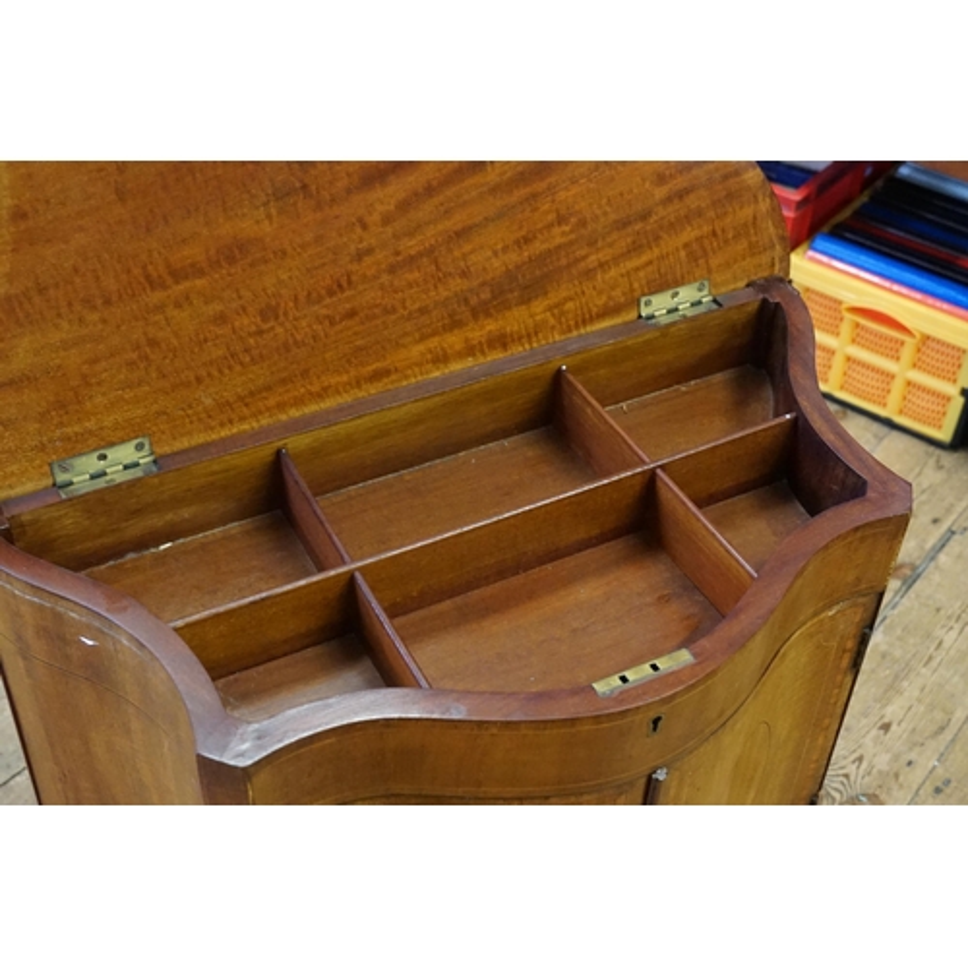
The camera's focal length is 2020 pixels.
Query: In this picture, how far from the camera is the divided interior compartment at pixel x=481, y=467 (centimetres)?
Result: 109.6 centimetres
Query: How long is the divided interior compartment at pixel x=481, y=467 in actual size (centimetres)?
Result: 16.0 centimetres
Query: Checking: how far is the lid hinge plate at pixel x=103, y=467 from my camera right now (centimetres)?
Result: 101.2 centimetres
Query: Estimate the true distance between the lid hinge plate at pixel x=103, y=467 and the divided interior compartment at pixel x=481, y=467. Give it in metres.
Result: 0.207 metres
